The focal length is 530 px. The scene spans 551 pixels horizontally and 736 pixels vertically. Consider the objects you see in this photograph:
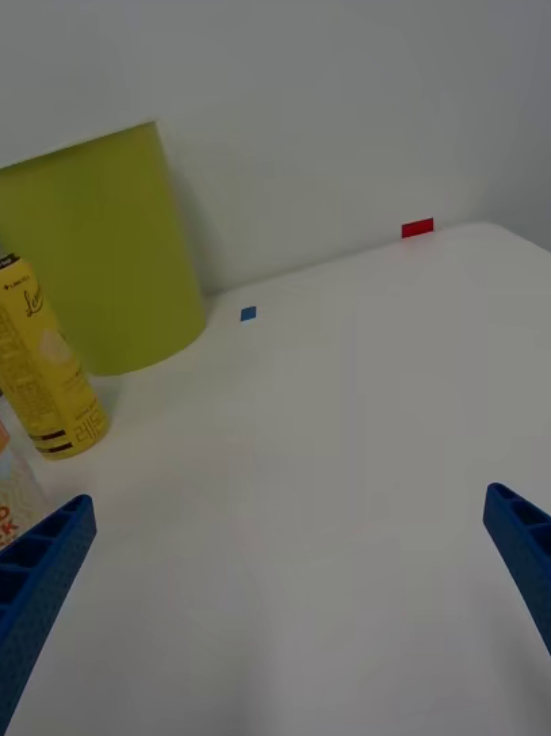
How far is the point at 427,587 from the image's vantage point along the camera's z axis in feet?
0.84

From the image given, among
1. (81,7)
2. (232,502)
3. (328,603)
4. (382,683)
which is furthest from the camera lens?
(81,7)

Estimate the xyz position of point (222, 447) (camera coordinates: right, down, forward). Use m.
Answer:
(-0.040, 0.061, 0.409)

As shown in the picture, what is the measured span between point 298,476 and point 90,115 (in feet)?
1.66

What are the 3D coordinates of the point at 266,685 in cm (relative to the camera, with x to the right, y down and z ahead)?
(-0.4, 14.1, 23.9)

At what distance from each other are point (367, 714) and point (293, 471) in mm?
163

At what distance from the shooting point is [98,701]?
0.841 ft

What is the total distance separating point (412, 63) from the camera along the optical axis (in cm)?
60.7

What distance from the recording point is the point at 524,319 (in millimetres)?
447

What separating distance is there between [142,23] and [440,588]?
24.50 inches

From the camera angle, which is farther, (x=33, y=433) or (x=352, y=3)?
(x=352, y=3)

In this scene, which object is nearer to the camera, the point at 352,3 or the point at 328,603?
the point at 328,603

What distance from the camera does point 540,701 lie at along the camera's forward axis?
0.20m

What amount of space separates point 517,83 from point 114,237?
515 millimetres

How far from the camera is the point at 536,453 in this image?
12.26 inches

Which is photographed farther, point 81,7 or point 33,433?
point 81,7

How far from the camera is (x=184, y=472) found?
39.5 centimetres

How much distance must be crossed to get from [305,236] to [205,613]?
0.53 m

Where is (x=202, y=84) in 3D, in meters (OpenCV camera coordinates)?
(-0.085, -0.330, 0.606)

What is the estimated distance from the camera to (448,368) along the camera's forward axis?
416 millimetres

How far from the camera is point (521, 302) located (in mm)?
472

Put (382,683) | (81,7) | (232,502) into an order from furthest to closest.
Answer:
(81,7) → (232,502) → (382,683)

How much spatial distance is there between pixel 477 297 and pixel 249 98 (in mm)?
355
